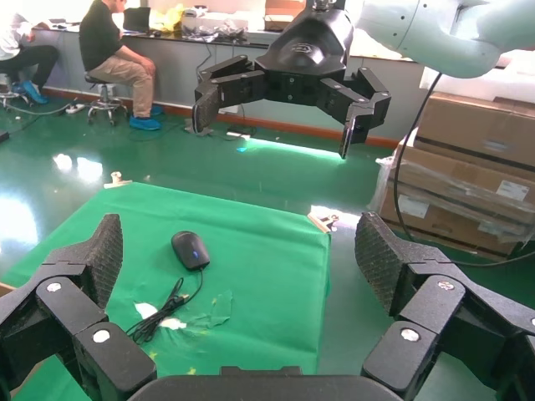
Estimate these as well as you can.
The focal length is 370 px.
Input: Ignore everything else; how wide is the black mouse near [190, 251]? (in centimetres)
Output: 6.1 centimetres
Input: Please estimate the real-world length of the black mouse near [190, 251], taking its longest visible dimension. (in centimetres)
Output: 9.5 centimetres
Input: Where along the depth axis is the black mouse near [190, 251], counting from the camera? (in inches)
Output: 29.0 inches
